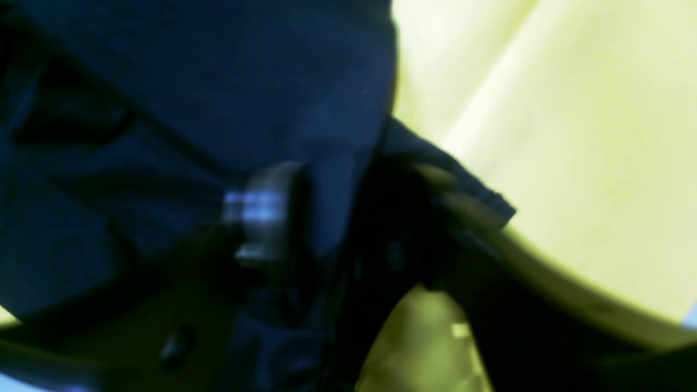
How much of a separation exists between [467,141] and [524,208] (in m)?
0.048

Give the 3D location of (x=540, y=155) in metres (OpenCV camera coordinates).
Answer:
(0.099, -0.021, 0.154)

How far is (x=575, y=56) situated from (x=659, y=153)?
6.8cm

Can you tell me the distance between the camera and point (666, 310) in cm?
17.2

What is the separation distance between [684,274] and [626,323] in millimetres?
191

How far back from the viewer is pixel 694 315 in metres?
0.174

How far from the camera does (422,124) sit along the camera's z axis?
151mm

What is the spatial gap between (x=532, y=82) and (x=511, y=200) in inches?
2.38

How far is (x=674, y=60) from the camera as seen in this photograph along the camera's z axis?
143 mm

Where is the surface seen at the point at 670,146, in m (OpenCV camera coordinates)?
(0.166, -0.026, 0.151)

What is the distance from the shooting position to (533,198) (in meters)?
0.158

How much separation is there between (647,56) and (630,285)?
123 millimetres

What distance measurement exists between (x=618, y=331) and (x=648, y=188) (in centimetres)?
16.3

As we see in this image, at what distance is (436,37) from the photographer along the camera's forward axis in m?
0.147

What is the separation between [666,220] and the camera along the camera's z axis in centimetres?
16.0

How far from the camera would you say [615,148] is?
152 millimetres

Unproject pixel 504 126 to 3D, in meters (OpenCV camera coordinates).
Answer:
(0.080, -0.036, 0.153)

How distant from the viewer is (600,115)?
149mm
